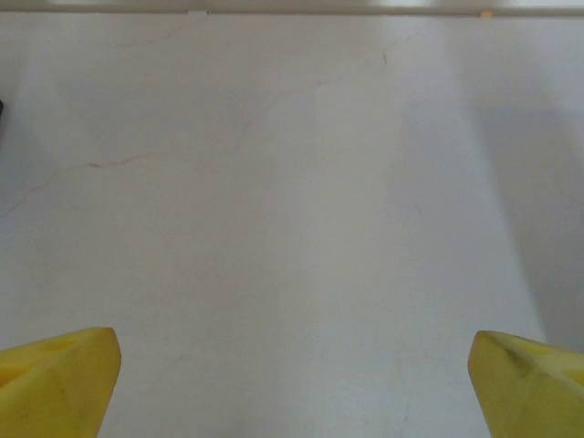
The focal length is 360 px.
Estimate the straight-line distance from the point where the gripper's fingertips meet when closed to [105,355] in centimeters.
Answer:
4.8

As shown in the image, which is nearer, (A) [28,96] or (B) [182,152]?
(B) [182,152]

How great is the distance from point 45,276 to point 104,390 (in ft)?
0.506

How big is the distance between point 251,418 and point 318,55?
0.965ft

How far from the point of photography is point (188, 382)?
0.169 meters

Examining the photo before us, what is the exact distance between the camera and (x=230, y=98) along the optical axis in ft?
0.971

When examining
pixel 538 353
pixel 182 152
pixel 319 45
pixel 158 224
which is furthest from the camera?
pixel 319 45

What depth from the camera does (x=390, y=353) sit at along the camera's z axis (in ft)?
0.560

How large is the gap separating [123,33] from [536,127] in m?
0.395

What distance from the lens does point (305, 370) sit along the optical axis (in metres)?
0.169

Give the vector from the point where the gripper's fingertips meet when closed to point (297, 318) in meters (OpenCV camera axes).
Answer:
(0.003, 0.017, 0.090)

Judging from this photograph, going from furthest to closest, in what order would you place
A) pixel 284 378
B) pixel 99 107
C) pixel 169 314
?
pixel 99 107, pixel 169 314, pixel 284 378

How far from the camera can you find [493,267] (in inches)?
7.59

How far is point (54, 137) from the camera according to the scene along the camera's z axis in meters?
0.281

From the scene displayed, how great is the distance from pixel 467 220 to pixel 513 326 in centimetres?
6.4

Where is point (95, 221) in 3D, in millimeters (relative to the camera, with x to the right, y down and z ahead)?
(-125, 1, 229)

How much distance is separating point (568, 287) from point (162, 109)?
30.0cm

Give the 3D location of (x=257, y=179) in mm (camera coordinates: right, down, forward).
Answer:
(-22, -27, 241)

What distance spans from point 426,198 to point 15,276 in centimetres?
25.2

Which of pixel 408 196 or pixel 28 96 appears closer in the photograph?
pixel 408 196

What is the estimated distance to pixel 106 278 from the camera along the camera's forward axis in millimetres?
204

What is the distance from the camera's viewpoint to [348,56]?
12.65 inches

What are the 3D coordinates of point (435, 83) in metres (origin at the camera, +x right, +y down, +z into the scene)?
(0.118, -0.110, 0.290)

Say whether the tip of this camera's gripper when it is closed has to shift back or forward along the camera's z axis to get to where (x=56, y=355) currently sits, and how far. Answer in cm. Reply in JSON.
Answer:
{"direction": "back", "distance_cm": 1.9}

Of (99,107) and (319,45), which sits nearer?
(99,107)

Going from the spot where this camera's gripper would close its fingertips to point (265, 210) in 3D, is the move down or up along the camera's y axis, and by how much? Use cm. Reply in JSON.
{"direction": "up", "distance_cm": 3.9}

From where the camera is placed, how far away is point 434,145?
24.9cm
